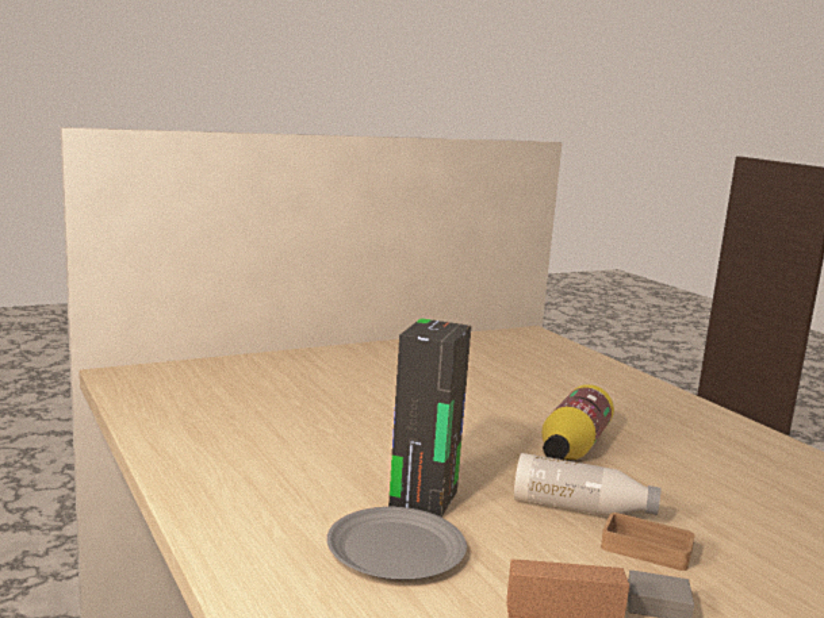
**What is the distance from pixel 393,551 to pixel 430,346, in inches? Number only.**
8.1

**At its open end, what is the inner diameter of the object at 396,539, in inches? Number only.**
5.1

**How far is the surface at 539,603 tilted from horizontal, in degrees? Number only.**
90

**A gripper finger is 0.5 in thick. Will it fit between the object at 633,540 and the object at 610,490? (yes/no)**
no

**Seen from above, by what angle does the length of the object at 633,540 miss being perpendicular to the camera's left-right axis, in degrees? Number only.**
67

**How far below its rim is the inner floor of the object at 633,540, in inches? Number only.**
0.7

